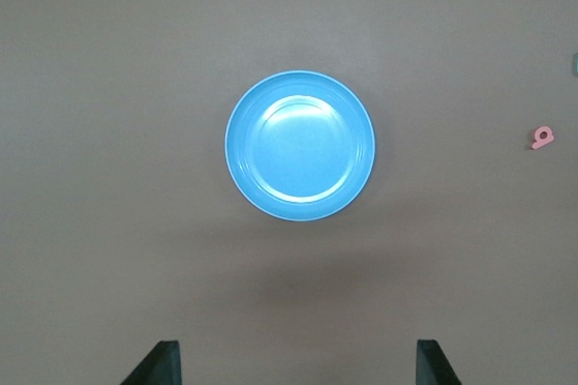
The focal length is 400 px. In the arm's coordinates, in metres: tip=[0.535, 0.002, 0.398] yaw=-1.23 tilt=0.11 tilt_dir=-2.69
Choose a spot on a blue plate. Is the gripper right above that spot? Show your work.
Blue plate: pixel (300, 145)
Where the gripper would land: (313, 185)
Gap right in the picture ≈ -0.018 m
Gap up in the picture ≈ 0.055 m
Picture right, in the arm's axes = (cos(yaw), sin(yaw)) = (cos(-1.23), sin(-1.23)) = (0.334, -0.942)
Picture up, in the arm's axes = (-sin(yaw), cos(yaw)) = (0.942, 0.334)
Move = gap right × picture right + gap up × picture up = -0.018 × (0.334, -0.942) + 0.055 × (0.942, 0.334) = (0.046, 0.035) m
Goal = tip + move = (0.535, 0.002) + (0.046, 0.035) = (0.581, 0.037) m
Length of the move = √(0.046² + 0.035²) = 0.058 m
Lined up (within 0.02 m)? 0.058 ≥ 0.02, so no
